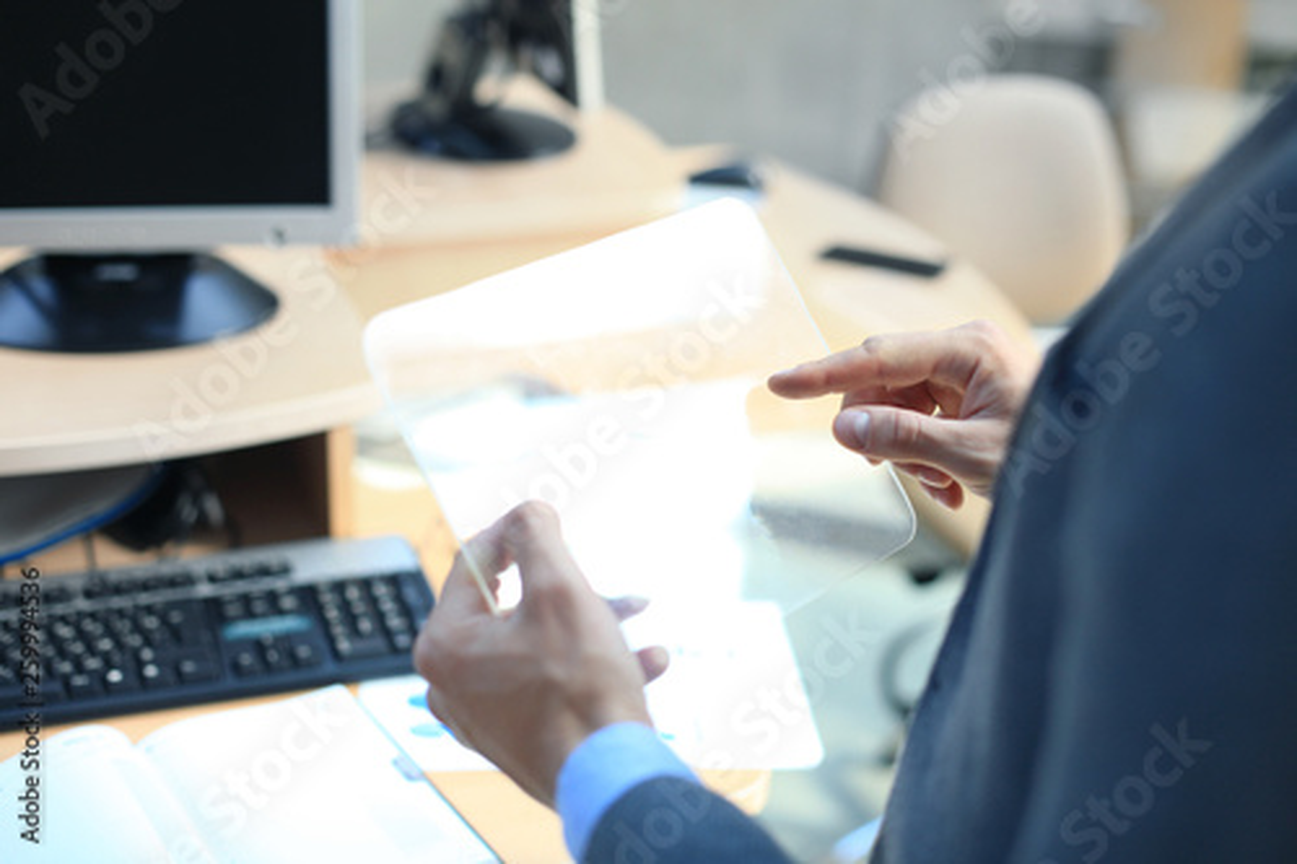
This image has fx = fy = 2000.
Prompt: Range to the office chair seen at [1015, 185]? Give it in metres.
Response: Its depth is about 3.666 m.

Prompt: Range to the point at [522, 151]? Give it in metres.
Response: Its depth is about 3.184 m.

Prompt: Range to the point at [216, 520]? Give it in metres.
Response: Its depth is about 2.376 m.

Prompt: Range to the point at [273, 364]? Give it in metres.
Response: Its depth is about 2.221 m.

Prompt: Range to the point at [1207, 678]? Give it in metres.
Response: Its depth is about 1.343 m.

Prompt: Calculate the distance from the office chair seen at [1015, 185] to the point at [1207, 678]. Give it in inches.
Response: About 95.4 in, straight-line.

